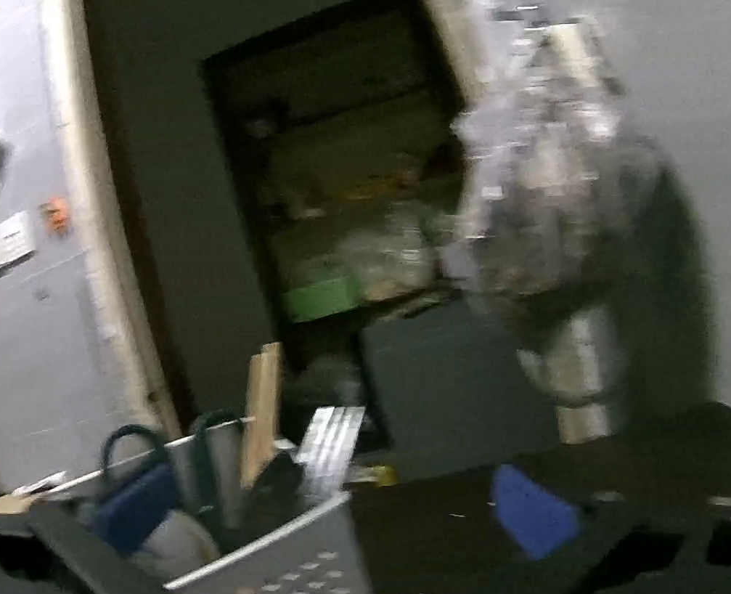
- Range to the spot at pixel (x=459, y=167)?
- It's 2.08 m away.
- How far from the spot at pixel (x=459, y=167) is the spot at pixel (x=217, y=155)?
- About 0.97 m apart.
- What's the camera's distance to the spot at pixel (x=234, y=298)?
- Roughly 2.09 m.
- Estimate how far the spot at pixel (x=607, y=125) lies from the spot at pixel (x=234, y=298) in the physical scene.
- They're about 1.80 m apart.
- Estimate the distance from the camera to the spot at pixel (x=476, y=404).
- Estimated at 1.19 m.
- Tell me the distance from the viewpoint to the spot at pixel (x=399, y=348).
- Close to 1.21 m.
- Now determine: the spot at pixel (x=607, y=125) or the spot at pixel (x=217, y=155), which is farther from the camera?
- I think the spot at pixel (x=217, y=155).
- Work out how far the spot at pixel (x=49, y=77) is from the camera's viewpoint.
- The camera is 0.92 m from the spot at pixel (x=49, y=77).
